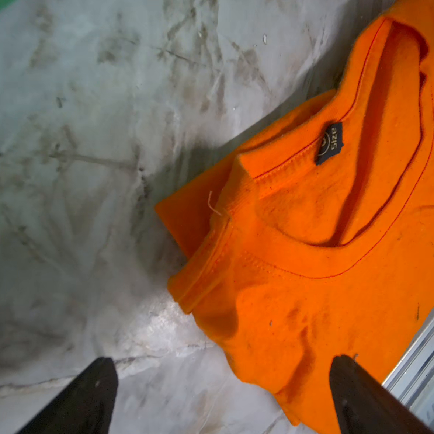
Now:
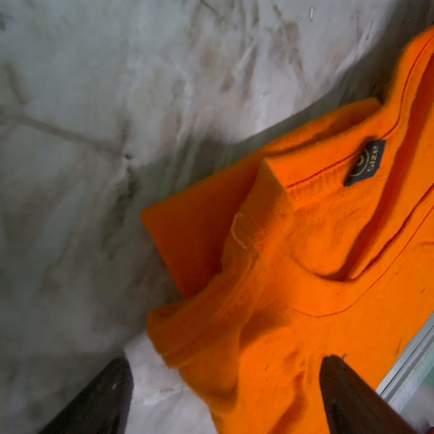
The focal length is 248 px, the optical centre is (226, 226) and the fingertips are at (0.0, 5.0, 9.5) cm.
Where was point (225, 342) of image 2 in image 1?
[220, 284]
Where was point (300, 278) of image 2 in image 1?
[285, 244]
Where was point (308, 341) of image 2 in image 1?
[307, 299]
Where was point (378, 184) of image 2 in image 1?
[348, 159]
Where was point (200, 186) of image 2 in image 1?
[194, 182]
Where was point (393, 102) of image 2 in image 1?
[343, 90]
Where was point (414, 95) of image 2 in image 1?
[373, 78]
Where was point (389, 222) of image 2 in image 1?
[368, 190]
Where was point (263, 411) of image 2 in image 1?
[273, 360]
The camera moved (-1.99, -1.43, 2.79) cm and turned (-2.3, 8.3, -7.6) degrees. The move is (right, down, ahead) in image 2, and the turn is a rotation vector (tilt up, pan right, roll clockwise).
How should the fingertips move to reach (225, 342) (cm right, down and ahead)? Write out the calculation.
Same point in image 1: (220, 284)
Lens distortion: small
Corrected for the turn = (220, 284) rotated by (2.3, -8.3, 7.6) degrees = (177, 271)
Shift in y = 271 - 342 = -71 px
Pixels from centre = 271 - 226 = 45 px
Depth = (focal length * move down - pixels from centre * move ahead) / shift = (248 * (-1.43) - 45 * 2.79) / (-71) = (-354.64 - 125.55) / (-71) = -480.19 / (-71) = 6.8 cm
Right of the camera ≈ 0.0 cm
Down from the camera ≈ 3.0 cm
From the fingertips = (right, down, depth) - fingertips = (0.0, 3.0, 6.8) - (0.0, 5.0, 9.5) = (0.0, -2.0, -2.7) cm
Between the fingers? no
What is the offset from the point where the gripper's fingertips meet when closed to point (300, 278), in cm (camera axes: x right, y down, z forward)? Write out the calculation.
Same point in image 1: (285, 244)
Lens distortion: small
Corrected for the turn = (285, 244) rotated by (2.3, -8.3, 7.6) degrees = (246, 239)
Shift in x = 246 - 300 = -54 px
Pixels from centre = 246 - 226 = 20 px
Depth = (focal length * move right - pixels from centre * move ahead) / shift = (248 * (-1.99) - 20 * 2.79) / (-54) = (-493.52 - 55.8) / (-54) = -549.32 / (-54) = 10.2 cm
Right of the camera = (x - centre x) * depth / focal length = (300 - 226) * 10.2 / 248 = 3.0 cm
Down from the camera = (y - centre y) * depth / focal length = (278 - 226) * 10.2 / 248 = 2.1 cm
From the fingertips = (right, down, depth) - fingertips = (3.0, 2.1, 10.2) - (0.0, 5.0, 9.5) = (3.0, -2.9, 0.7) cm
Between the fingers? no
